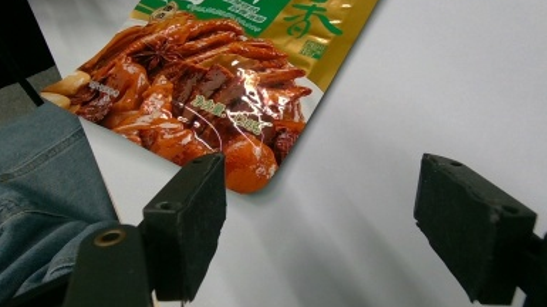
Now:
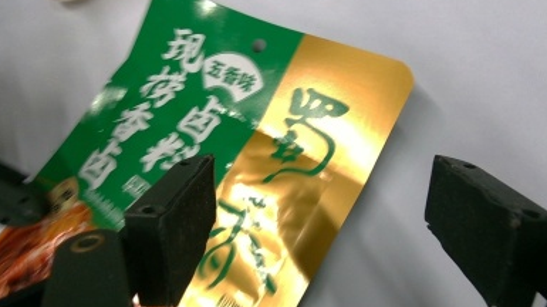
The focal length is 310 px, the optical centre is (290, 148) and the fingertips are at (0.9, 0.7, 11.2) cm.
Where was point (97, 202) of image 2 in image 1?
[199, 10]
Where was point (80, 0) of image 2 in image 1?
out of view
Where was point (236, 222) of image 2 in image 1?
[308, 11]
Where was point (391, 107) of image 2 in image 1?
out of view
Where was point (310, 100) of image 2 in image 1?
out of view
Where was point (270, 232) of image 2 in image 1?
[333, 10]
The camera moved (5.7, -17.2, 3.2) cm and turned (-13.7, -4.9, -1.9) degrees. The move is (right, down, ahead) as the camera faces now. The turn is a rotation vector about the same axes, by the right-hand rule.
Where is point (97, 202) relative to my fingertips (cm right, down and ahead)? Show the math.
Same point in image 1: (199, 10)
Lens distortion: small
Corrected for the turn = (199, 10) rotated by (13.7, 4.9, 1.9) degrees = (222, -90)
Shift in y = -90 − 202 = -292 px
Pixels from centre = -90 − 148 = -238 px
Depth = (focal length × move down − pixels from centre × move ahead) ÷ shift = (310 × (-17.2) − (-238) × 3.2) ÷ (-292) = (-5332 − (-761.6)) ÷ (-292) = -4570.4 ÷ (-292) = 15.7 cm
Right of the camera = (x − centre x) × depth ÷ focal length = (97 − 290) × 15.7 ÷ 310 = -9.8 cm
Down from the camera = (y − centre y) × depth ÷ focal length = (202 − 148) × 15.7 ÷ 310 = 2.7 cm
Offset = (right, down, depth) − fingertips = (-9.8, 2.7, 15.7) − (0.9, 0.7, 11.2) = (-10.7, 2.0, 4.5) cm
If I closed now, would that point be between the fingertips? no
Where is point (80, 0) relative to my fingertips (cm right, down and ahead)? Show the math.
Same point in image 1: out of view, so can't triangulate
Estimated depth ≈ 22.9 cm
Right of the camera ≈ -15.7 cm
Down from the camera ≈ -11.1 cm
Offset = (right, down, depth) − fingertips = (-15.7, -11.1, 22.9) − (0.9, 0.7, 11.2) = (-16.6, -11.8, 11.7) cm
If I closed now, would that point be between the fingertips? no
